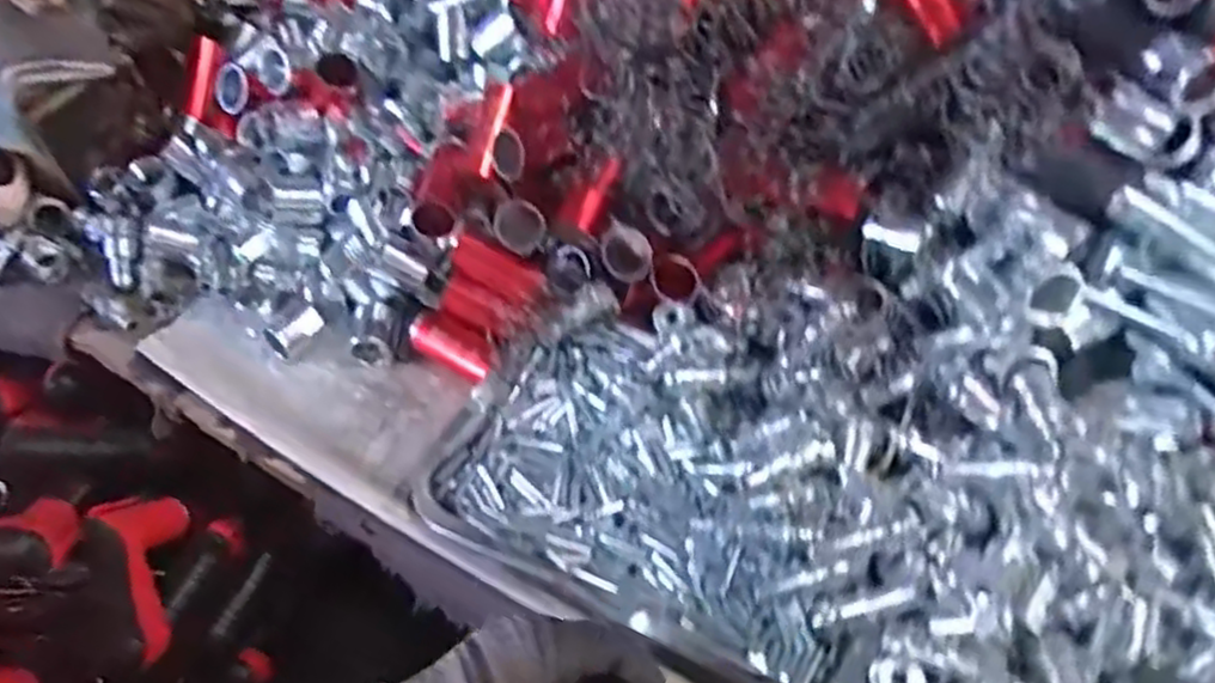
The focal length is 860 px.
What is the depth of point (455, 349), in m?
0.535
